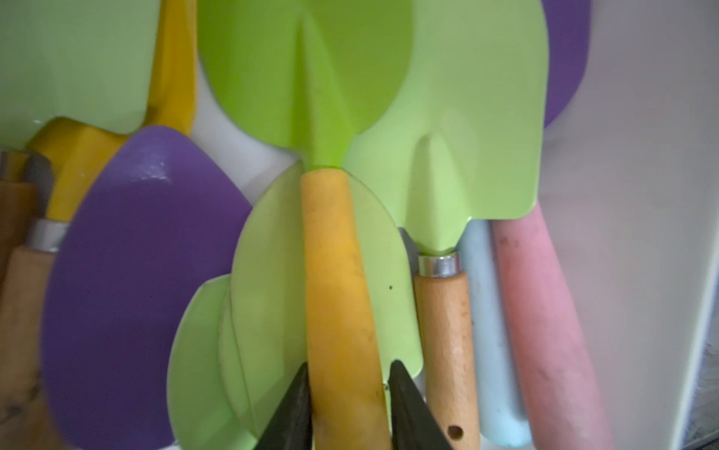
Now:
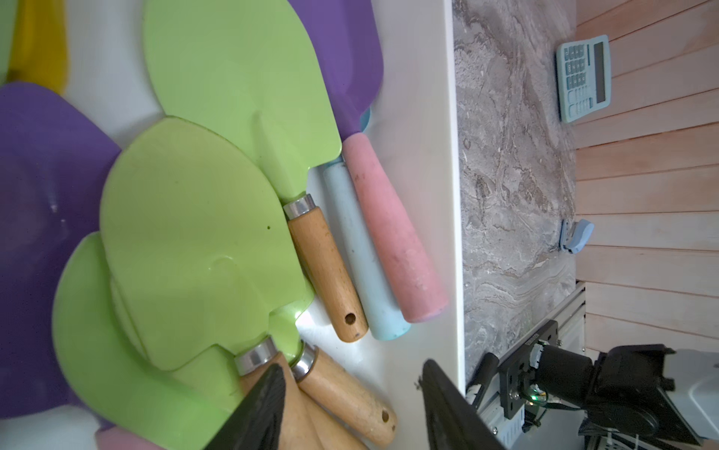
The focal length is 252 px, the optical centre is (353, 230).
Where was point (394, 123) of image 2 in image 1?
[580, 146]
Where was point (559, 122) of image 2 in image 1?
out of view
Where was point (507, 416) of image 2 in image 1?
out of view
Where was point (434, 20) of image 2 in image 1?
out of view
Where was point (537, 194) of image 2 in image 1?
out of view
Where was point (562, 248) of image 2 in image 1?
out of view
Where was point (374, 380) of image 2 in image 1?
out of view
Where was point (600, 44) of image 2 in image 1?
out of view
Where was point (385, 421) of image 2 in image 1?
out of view
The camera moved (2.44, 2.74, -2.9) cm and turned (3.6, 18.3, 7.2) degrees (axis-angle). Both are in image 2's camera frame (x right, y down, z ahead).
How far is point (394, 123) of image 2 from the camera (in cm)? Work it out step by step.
Match in image 1: (580, 146)
Lens distortion: small, but non-square pixels can throw off triangulation
Estimated depth ≈ 15.2 cm
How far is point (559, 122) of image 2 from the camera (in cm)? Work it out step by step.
Match in image 1: out of view, so can't triangulate
Estimated depth ≈ 43.8 cm
